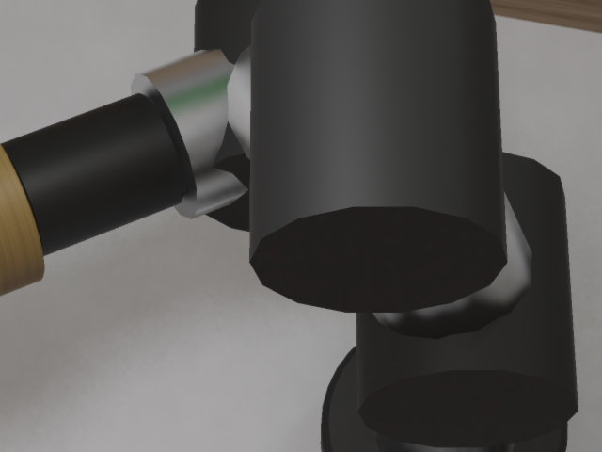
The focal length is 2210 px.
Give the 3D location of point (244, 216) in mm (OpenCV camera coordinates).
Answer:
(-28, -5, 1086)

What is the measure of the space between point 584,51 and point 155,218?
0.873 feet

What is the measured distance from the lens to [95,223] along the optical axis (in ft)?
3.40

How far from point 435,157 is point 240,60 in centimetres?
25.2

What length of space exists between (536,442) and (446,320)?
8.91 inches

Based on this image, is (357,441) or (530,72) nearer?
(357,441)

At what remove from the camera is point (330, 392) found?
3.758 feet

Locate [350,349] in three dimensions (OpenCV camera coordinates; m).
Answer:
(0.027, 0.067, 1.192)

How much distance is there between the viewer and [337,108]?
81.1 centimetres

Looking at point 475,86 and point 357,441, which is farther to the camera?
point 357,441

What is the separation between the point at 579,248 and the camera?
121.8 cm

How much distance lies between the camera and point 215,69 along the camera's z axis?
1048 millimetres

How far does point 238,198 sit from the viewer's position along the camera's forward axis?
1.07 metres

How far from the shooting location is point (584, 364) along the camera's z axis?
118.8 centimetres

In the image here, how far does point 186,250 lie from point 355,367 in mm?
128

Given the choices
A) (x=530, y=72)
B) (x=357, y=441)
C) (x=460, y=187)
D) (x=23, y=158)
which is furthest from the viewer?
(x=530, y=72)

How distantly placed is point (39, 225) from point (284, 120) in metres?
0.23

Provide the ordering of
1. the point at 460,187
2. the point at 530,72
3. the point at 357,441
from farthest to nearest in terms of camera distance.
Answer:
the point at 530,72, the point at 357,441, the point at 460,187

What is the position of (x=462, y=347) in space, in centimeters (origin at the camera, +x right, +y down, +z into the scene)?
(6.8, 5.1, 93.7)

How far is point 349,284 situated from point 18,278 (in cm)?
22.5

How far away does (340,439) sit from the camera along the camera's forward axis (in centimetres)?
113.3

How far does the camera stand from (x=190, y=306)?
120.3 cm
